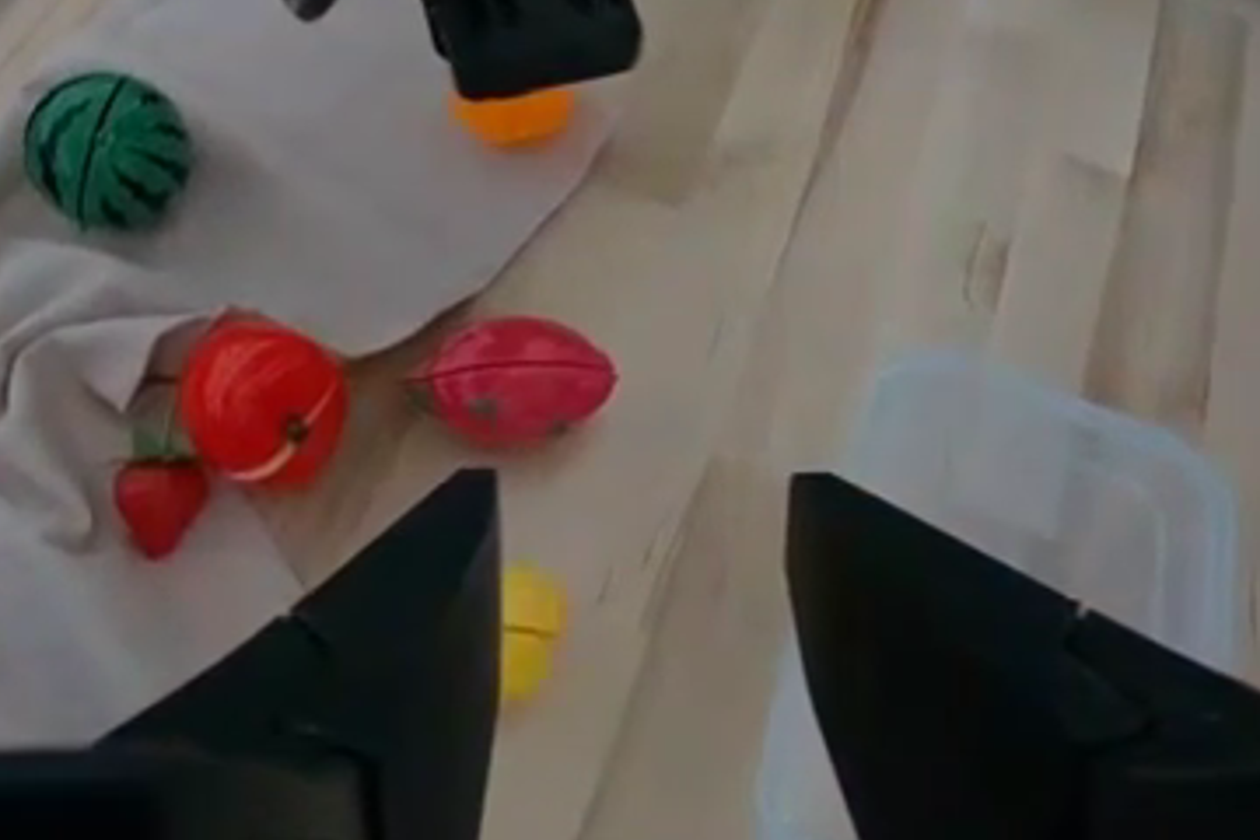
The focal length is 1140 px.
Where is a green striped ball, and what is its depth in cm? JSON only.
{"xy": [106, 145], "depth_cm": 42.8}
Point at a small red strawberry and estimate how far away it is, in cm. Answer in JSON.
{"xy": [159, 502], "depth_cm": 39.4}
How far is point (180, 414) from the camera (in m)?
0.40
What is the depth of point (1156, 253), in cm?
50.3
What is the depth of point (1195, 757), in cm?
5.6
